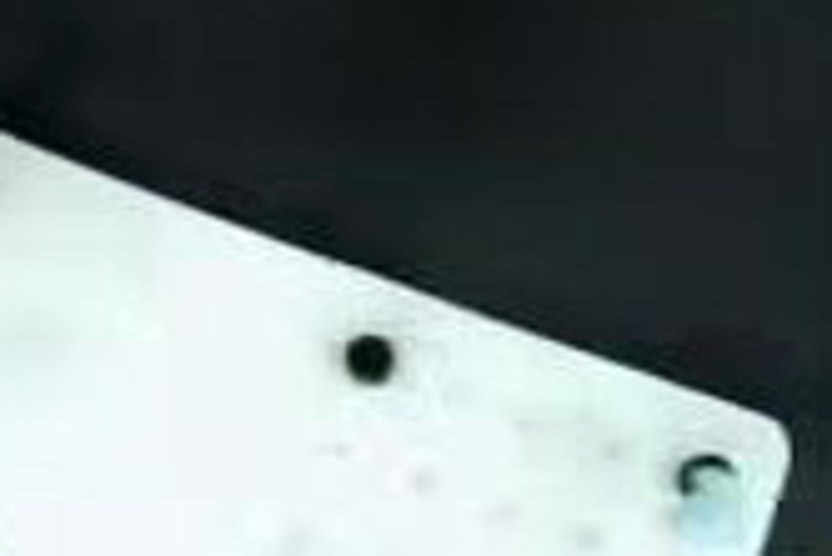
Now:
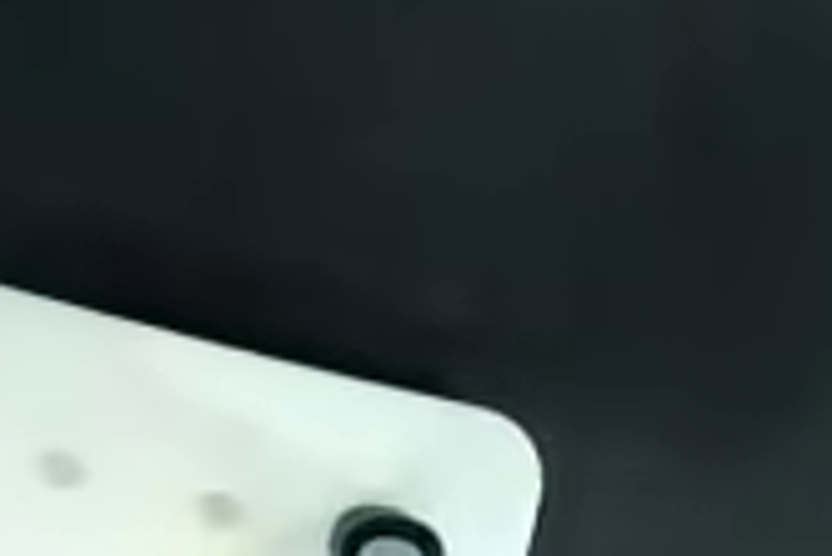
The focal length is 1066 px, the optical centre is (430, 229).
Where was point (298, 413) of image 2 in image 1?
[663, 407]
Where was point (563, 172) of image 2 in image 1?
[813, 294]
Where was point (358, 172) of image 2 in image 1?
[702, 285]
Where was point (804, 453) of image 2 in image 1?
out of view
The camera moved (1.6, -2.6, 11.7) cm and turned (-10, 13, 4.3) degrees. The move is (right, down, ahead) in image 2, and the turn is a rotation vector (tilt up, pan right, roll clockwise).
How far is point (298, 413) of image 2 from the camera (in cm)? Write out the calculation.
Match in image 1: (663, 407)
Lens distortion: small
Without the rotation = (663, 407) rotated by (10, -13, -4.3) degrees = (421, 208)
Disparity in y = 208 - 413 = -205 px
Pixels from centre = 208 - 229 = -21 px
Depth = (focal length * move down - pixels from centre * move ahead) / disparity = (1066 * (-2.6) - (-21) * 11.7) / (-205) = (-2771.6 - (-245.7)) / (-205) = -2525.9 / (-205) = 12.3 cm
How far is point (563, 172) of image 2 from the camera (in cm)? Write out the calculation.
Match in image 1: (813, 294)
Lens distortion: too large to triangulate
Estimated depth: about 14.9 cm
